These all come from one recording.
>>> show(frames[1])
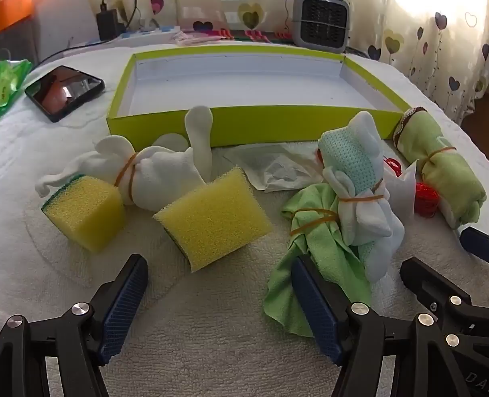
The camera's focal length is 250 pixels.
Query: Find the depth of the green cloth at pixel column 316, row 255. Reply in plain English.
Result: The z-distance from the camera to the green cloth at pixel column 316, row 255 is 11.2 cm.
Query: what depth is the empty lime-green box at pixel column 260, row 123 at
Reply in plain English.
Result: The camera depth at the empty lime-green box at pixel column 260, row 123 is 16.7 cm.
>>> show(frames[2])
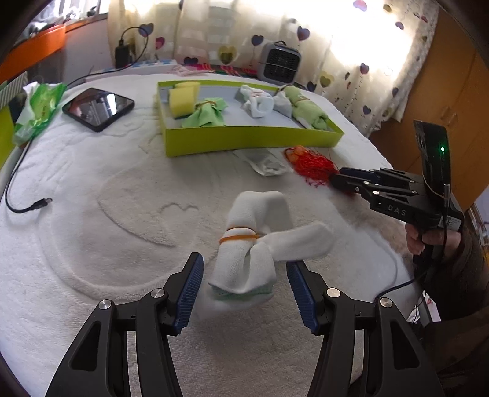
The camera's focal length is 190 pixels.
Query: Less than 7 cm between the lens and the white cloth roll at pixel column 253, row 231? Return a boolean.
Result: False
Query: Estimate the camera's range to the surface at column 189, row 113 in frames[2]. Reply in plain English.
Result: The photo places the surface at column 189, row 113 in frames[2] at a depth of 21.5 cm.
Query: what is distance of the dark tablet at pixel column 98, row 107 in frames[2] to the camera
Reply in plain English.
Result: The dark tablet at pixel column 98, row 107 in frames[2] has a depth from the camera of 18.9 cm.
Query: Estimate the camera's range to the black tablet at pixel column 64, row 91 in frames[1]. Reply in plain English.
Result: The distance from the camera to the black tablet at pixel column 64, row 91 in frames[1] comes out to 21.4 cm.
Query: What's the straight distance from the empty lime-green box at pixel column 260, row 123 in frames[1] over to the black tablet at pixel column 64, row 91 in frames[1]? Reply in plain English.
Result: Going straight from the empty lime-green box at pixel column 260, row 123 in frames[1] to the black tablet at pixel column 64, row 91 in frames[1] covers 24.0 cm.
